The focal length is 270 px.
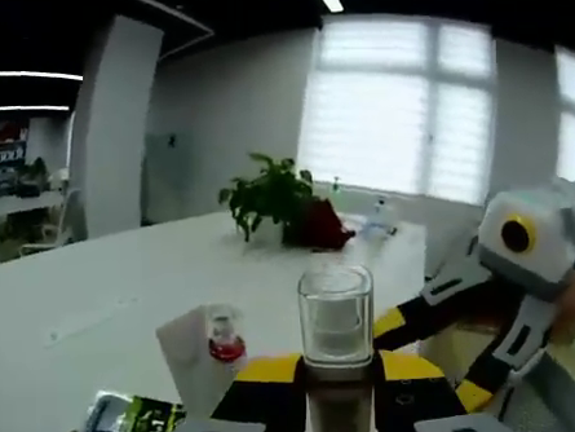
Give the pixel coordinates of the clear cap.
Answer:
(335, 316)

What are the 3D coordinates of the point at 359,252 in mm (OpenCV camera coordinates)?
(287, 147, 1060)

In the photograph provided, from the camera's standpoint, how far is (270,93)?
270.8 centimetres

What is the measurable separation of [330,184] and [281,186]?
63.49 inches

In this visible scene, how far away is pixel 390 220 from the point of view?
1.478 metres

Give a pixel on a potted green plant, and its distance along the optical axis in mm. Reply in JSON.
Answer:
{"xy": [269, 197], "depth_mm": 980}

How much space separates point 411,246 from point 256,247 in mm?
723

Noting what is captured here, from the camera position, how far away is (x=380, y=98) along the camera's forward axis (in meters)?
2.261

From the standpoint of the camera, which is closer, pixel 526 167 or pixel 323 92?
pixel 526 167

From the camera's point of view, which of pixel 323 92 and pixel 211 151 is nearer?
pixel 323 92

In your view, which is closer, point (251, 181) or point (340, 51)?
point (251, 181)

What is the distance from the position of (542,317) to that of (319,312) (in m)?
0.158

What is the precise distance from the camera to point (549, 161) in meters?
1.524

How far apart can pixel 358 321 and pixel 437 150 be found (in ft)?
8.053

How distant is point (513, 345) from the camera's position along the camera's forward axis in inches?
4.49

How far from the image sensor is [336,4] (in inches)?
75.54

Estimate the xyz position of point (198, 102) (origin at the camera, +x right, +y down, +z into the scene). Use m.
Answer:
(-1.165, -1.405, 3.120)

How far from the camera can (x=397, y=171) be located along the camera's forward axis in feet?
7.468

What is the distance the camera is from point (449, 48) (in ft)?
6.198
